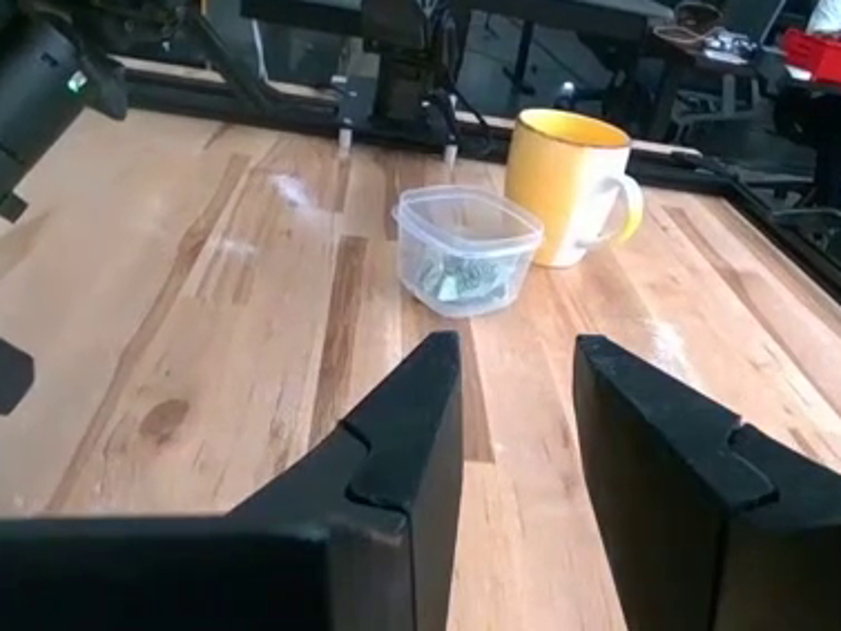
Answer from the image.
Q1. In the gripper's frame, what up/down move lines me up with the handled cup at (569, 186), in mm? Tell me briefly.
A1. It's 90 millimeters down.

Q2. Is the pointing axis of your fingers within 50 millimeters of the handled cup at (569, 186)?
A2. No.

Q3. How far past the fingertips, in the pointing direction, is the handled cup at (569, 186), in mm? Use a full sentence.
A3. Projected onto the approach axis, the distance from the fingertips to the handled cup at (569, 186) comes to 394 millimeters.

